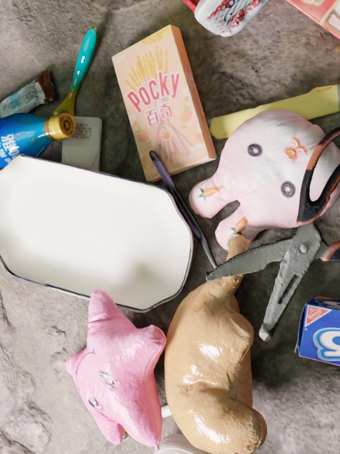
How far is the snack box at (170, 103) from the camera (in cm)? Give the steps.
Opposite edges: (144, 39), (182, 171)
Physical size parallel to the image plane ≈ 15.7 cm
Size in pixels = √((182 − 144)² + (171 − 39)²) = 137 px
Focal length ≈ 580 px
Distance = focal length × physical size / size in pixels = 580 × 15.7 / 137 = 66.5 cm
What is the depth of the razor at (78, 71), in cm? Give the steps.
Opposite edges: (96, 27), (60, 113)
Physical size parallel to the image plane ≈ 11.6 cm
Size in pixels = √((96 − 60)² + (113 − 27)²) = 93 px
Distance = focal length × physical size / size in pixels = 580 × 11.6 / 93 = 72.3 cm
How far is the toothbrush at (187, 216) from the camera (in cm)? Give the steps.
Opposite edges: (151, 151), (218, 266)
Physical size parallel to the image plane ≈ 14.8 cm
Size in pixels = √((218 − 151)² + (266 − 151)²) = 133 px
Distance = focal length × physical size / size in pixels = 580 × 14.8 / 133 = 64.5 cm
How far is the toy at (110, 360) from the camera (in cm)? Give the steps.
Opposite edges: (113, 300), (108, 441)
Physical size parallel to the image plane ≈ 16.1 cm
Size in pixels = √((113 − 108)² + (441 − 300)²) = 141 px
Distance = focal length × physical size / size in pixels = 580 × 16.1 / 141 = 66.2 cm
